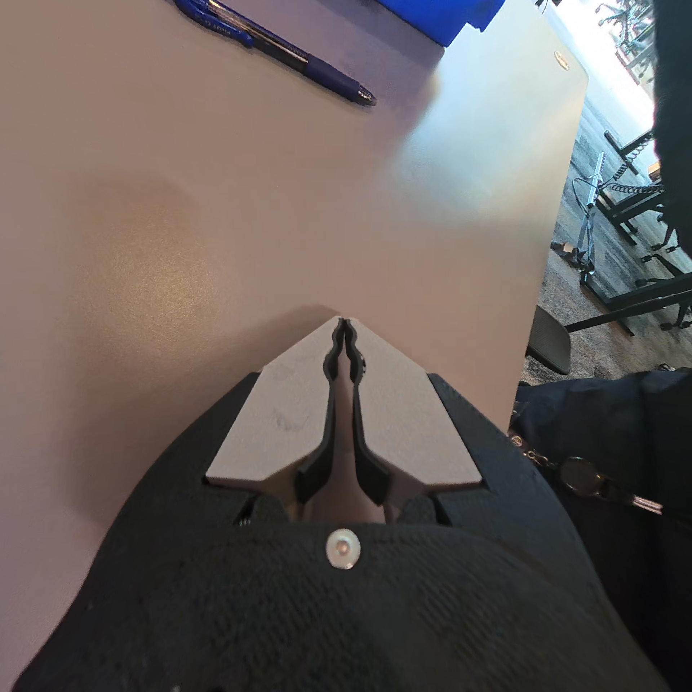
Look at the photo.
am i right that pixel x=683, y=544 is further from camera than pixel x=477, y=492
Return a boolean.
Answer:
true
closer to camera: pixel x=609, y=533 or pixel x=406, y=362?
Answer:
pixel x=406, y=362
Identify the one closer to the camera: pixel x=249, y=490 or pixel x=322, y=102.
Answer:
pixel x=249, y=490
Tell me the distance from the viewpoint to the blue pen @ x=275, y=50.
Answer:
189 mm
Next, the distance between the blue pen @ x=275, y=50 and pixel x=476, y=385.
Answer:
256 mm
How far is pixel x=406, y=362 from pixel x=249, y=490?
Answer:
62 mm
Pixel x=476, y=385 — depth?
Answer:
193 mm
